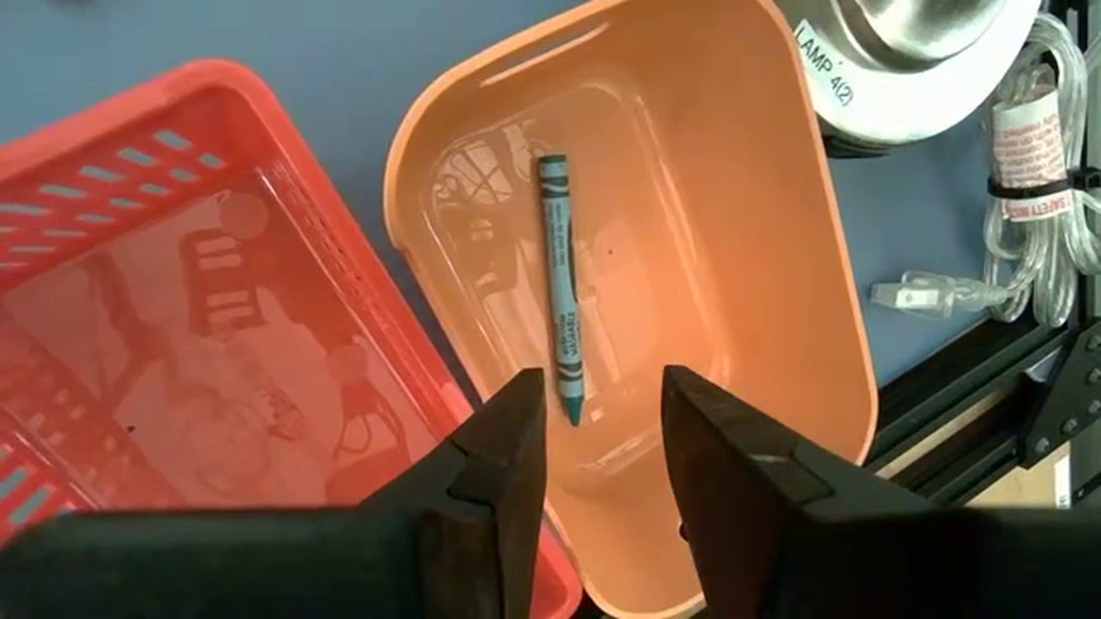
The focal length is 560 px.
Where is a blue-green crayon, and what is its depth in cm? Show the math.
Position in the image: (558, 282)
Endpoints: (551, 155), (574, 425)
Apparent span = √((574 - 551)² + (425 - 155)²) = 271 px
Real span ≈ 9.0 cm
Depth = focal length · real span / apparent span = 560 · 9.0 / 271 = 18.6 cm
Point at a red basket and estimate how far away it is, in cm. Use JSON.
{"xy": [155, 310], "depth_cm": 14.8}
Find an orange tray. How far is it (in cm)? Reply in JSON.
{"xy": [757, 258], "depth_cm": 17.8}
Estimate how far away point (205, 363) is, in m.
0.155
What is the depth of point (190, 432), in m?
0.157
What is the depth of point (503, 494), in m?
0.063
